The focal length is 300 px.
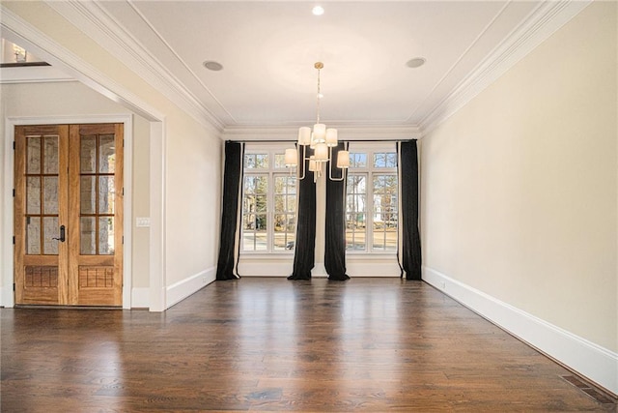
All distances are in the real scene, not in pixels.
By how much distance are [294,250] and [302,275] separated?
50 cm

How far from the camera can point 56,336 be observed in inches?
122

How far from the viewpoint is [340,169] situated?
19.8ft

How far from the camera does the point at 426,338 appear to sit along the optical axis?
3.04 m

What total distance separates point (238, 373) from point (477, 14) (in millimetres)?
3608

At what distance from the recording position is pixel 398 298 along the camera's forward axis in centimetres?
453

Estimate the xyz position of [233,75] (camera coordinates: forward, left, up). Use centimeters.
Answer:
(387, 97, 167)

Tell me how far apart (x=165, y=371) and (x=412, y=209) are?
4.93 meters

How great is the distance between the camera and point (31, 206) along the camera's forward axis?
13.3 ft

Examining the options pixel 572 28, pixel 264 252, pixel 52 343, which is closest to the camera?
pixel 572 28

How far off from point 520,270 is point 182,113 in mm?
4731

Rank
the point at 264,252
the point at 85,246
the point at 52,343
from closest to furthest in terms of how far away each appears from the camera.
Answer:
the point at 52,343
the point at 85,246
the point at 264,252

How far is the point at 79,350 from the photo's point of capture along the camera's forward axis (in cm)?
276

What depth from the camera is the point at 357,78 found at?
392 centimetres

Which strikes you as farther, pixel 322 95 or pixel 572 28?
pixel 322 95

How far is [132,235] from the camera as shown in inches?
157

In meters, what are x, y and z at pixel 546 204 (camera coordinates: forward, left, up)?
(2.68, -2.11, 0.02)

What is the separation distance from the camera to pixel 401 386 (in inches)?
85.7

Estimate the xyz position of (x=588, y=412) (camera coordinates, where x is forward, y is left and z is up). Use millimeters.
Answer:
(1892, -1754, -1290)

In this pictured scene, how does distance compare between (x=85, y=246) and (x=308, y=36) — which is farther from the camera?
(x=85, y=246)

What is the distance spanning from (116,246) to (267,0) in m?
3.51

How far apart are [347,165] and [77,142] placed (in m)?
3.66
